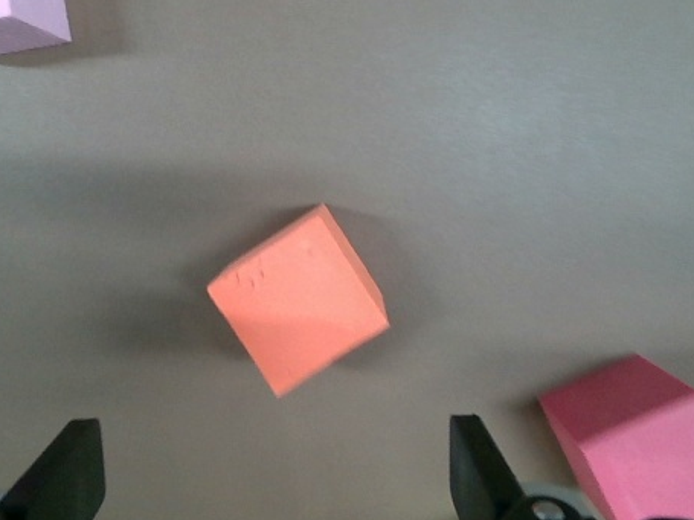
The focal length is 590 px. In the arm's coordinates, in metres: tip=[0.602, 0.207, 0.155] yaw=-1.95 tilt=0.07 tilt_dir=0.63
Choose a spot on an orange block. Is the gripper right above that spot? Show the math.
Orange block: at (301, 299)
Going straight down, the gripper lands at: (303, 326)
Error right in the image ≈ 0.000 m
Error up in the image ≈ 0.012 m
Image right, in the arm's axes = (cos(yaw), sin(yaw)) = (cos(-1.95), sin(-1.95)) = (-0.370, -0.929)
Image up, in the arm's axes = (-sin(yaw), cos(yaw)) = (0.929, -0.370)
Move = error right × image right + error up × image up = 0.000 × (-0.370, -0.929) + 0.012 × (0.929, -0.370) = (0.011, -0.004) m
Target = tip + move = (0.602, 0.207) + (0.011, -0.004) = (0.613, 0.203) m
Distance to move = √(0.011² + (-0.004)²) = 0.012 m
Lined up (within 0.02 m)? 0.012 < 0.02, so yes
